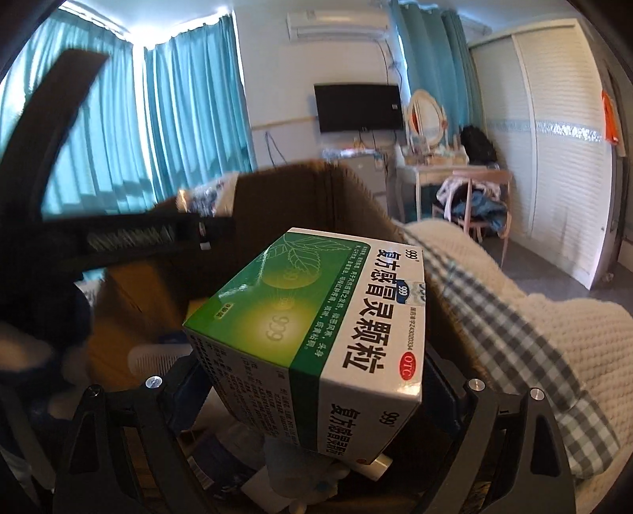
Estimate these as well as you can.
pixel (266,315) distance to camera (metres) ... 0.08
pixel (289,69)–pixel (372,454) distance (metres) ... 2.21
pixel (289,69) depth from viewpoint (metres) ... 1.51
pixel (372,454) camera depth (metres) ... 0.08
viewer distance to pixel (282,186) (metres) ... 0.24
viewer distance to pixel (332,142) (metres) ... 1.79
pixel (251,123) z-depth (metres) ... 1.69
pixel (152,135) camera depth (metres) ... 1.56
